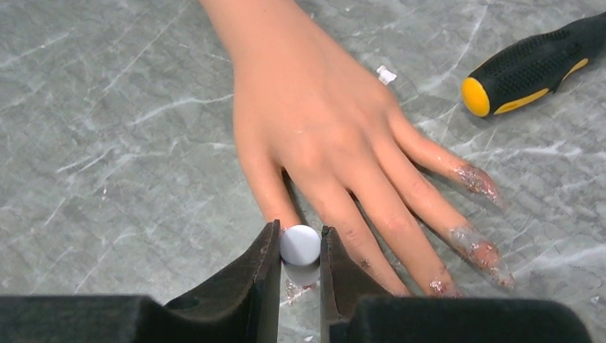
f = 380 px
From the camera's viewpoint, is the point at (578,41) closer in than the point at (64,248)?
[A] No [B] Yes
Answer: B
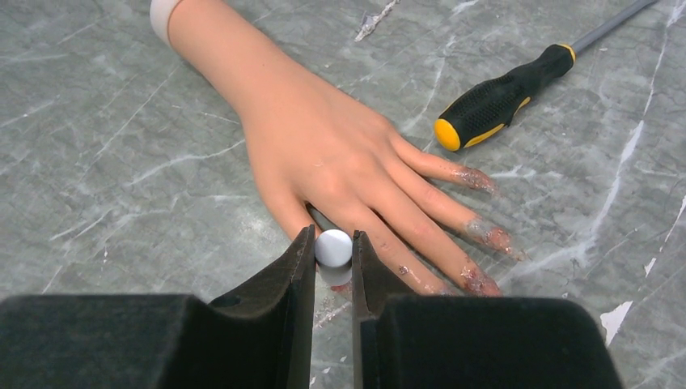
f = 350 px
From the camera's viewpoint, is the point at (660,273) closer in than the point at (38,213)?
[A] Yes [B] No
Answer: A
